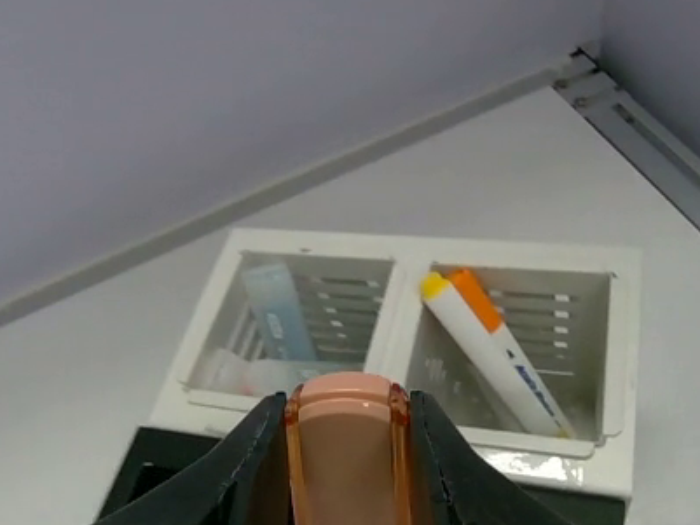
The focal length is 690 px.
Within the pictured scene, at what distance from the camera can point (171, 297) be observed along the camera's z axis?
1.632 feet

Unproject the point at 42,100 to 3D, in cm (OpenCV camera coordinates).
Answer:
(-20.0, -10.5, 46.6)

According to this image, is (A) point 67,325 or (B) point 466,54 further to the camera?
(B) point 466,54

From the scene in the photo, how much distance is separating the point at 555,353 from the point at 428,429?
0.211 meters

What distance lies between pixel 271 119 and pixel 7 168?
0.613 ft

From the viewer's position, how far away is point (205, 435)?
0.263 m

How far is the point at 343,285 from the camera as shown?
31.4cm

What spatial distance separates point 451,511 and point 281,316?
23.9 centimetres

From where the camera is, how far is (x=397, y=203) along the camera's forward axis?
1.666ft

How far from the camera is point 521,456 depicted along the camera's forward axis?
22.5cm

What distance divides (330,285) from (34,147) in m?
0.279

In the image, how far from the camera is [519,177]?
493 mm

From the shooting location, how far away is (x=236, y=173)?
552 millimetres

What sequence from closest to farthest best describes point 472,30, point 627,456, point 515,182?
point 627,456 < point 515,182 < point 472,30

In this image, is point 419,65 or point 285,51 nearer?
point 285,51

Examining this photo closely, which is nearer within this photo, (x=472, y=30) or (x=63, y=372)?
(x=63, y=372)

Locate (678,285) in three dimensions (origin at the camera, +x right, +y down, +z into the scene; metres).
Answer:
(0.198, 0.014, 0.408)

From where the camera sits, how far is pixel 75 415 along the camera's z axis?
0.447 metres

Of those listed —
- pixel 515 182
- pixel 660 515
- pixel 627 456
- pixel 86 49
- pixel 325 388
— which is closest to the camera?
pixel 325 388

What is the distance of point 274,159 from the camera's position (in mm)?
556

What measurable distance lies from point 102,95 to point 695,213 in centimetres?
40.2

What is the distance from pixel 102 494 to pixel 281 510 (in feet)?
1.095

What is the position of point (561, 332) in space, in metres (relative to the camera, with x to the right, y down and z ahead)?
(0.093, 0.031, 0.300)
